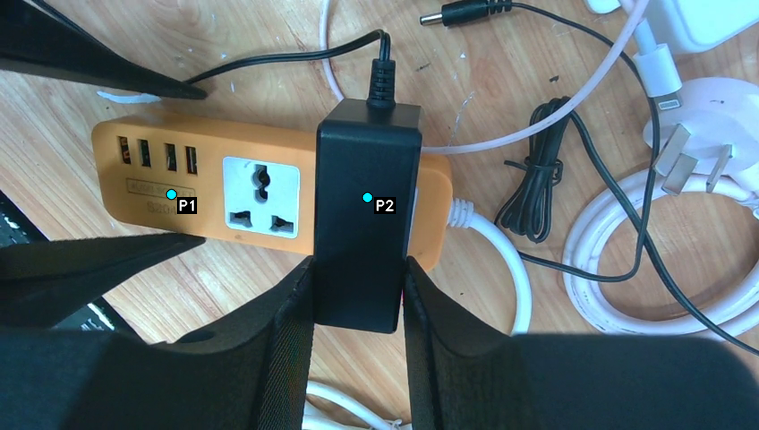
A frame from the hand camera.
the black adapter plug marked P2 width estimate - 1.2 inches
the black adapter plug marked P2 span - 2.9 inches
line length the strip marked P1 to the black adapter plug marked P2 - 4.2 inches
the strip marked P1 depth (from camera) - 6.8 inches
